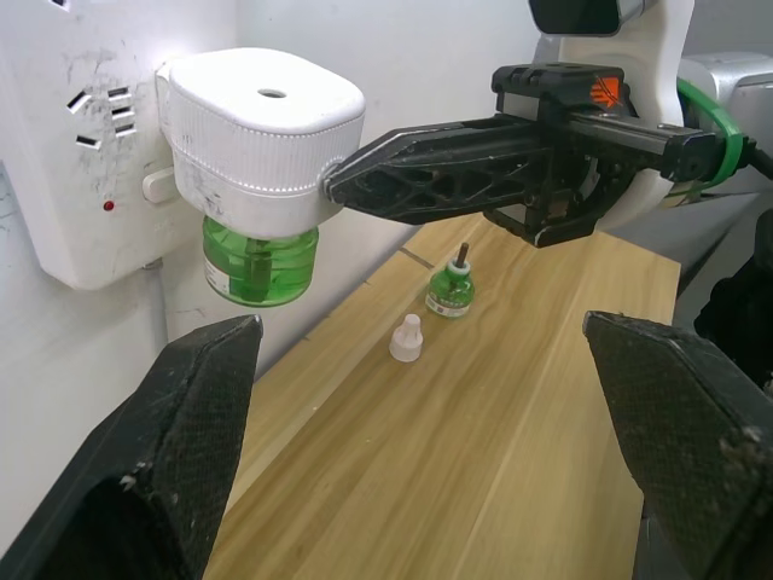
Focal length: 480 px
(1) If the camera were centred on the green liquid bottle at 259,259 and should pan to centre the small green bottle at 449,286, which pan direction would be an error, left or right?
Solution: left
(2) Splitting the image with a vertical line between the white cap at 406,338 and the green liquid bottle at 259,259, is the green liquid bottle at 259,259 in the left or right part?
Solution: left
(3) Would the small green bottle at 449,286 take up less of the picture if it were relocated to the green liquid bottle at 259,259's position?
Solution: no
